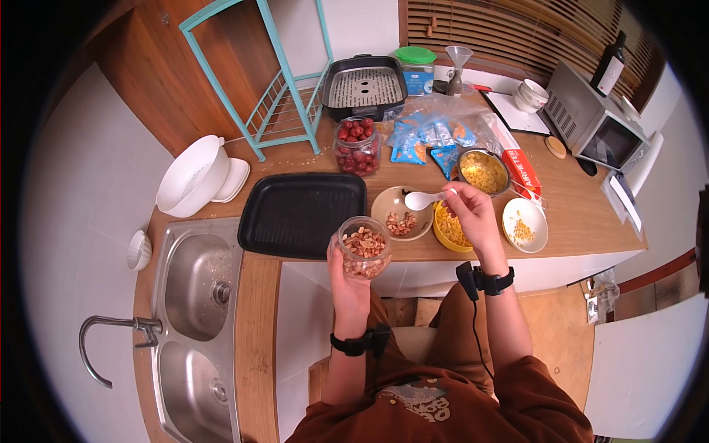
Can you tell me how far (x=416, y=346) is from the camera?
0.684 metres

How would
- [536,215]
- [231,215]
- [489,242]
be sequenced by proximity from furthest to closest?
[231,215]
[536,215]
[489,242]

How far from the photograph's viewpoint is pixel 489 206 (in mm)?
319

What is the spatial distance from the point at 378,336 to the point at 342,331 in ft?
0.223

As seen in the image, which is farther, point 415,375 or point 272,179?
point 272,179

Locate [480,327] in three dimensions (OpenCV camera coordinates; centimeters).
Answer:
(22.9, 18.0, 40.5)

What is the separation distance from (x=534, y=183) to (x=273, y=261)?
0.714 m

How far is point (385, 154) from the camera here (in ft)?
1.918

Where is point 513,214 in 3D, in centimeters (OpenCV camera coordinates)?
(36.8, -6.6, 49.4)

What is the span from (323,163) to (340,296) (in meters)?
0.399

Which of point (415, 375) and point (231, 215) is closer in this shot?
point (415, 375)

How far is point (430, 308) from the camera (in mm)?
1151

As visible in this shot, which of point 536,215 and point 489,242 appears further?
point 536,215

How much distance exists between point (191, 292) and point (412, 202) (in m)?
0.820

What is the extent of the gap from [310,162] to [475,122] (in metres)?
0.494

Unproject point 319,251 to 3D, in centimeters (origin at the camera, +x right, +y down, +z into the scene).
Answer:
(-11.3, 2.6, 50.5)

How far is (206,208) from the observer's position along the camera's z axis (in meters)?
0.588

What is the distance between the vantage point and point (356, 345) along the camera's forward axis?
0.375 m

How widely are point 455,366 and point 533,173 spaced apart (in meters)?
0.585

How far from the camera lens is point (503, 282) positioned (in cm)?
31.7

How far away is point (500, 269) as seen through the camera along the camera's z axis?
31.3 centimetres

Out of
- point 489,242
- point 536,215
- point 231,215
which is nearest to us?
point 489,242

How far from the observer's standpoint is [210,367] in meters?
0.569
